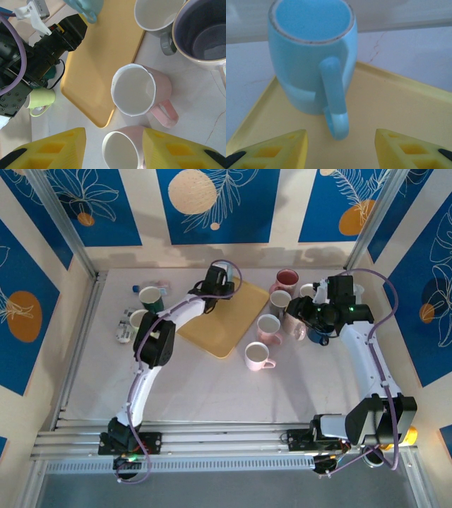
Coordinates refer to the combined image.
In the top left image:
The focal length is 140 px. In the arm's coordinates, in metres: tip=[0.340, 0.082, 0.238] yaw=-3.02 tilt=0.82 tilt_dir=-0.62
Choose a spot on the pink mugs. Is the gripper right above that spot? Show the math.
Pink mugs: at (135, 91)
Going straight down, the gripper lands at: (186, 106)
Error right in the picture ≈ -0.086 m
Error up in the picture ≈ 0.028 m
Picture right, in the arm's axes = (cos(yaw), sin(yaw)) = (cos(-3.02), sin(-3.02)) = (-0.993, -0.121)
Picture up, in the arm's axes = (-sin(yaw), cos(yaw)) = (0.121, -0.993)
Move = error right × picture right + error up × picture up = -0.086 × (-0.993, -0.121) + 0.028 × (0.121, -0.993) = (0.089, -0.017) m
Target = tip + move = (0.340, 0.082) + (0.089, -0.017) = (0.429, 0.065) m
Length of the move = √(0.089² + (-0.017)²) = 0.091 m
Lined up (within 0.02 m)? 0.091 ≥ 0.02, so no
